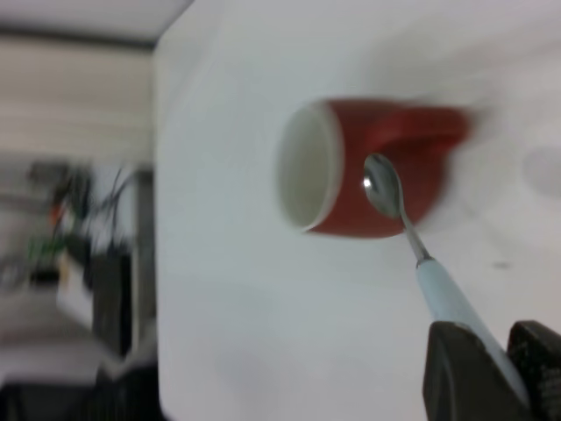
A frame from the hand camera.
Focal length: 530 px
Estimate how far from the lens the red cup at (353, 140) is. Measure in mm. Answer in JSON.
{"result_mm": 297}

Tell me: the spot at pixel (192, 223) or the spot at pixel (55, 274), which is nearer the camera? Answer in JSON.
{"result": "spot at pixel (192, 223)"}

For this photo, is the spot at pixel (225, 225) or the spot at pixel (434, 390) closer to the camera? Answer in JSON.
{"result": "spot at pixel (434, 390)"}

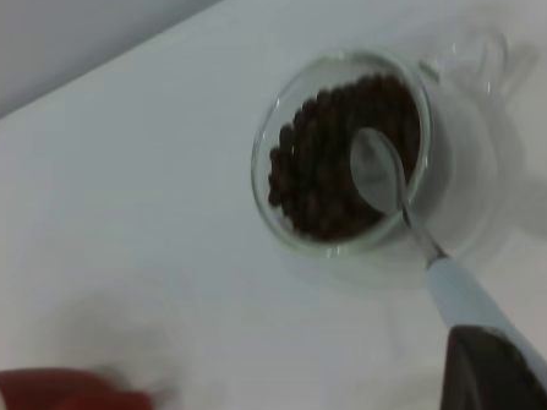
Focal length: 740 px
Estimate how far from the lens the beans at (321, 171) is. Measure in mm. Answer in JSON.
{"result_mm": 310}

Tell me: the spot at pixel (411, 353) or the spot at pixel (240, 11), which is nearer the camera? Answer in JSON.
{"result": "spot at pixel (411, 353)"}

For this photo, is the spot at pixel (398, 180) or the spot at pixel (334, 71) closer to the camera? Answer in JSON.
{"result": "spot at pixel (398, 180)"}

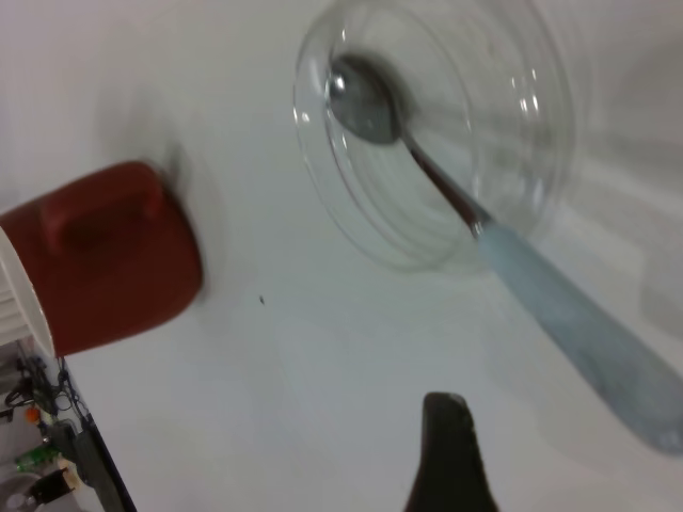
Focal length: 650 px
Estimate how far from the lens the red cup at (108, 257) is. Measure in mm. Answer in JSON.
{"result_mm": 336}

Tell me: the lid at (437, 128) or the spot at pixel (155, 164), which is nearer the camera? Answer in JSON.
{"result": "lid at (437, 128)"}

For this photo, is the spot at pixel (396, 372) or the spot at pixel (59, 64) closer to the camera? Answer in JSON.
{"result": "spot at pixel (396, 372)"}

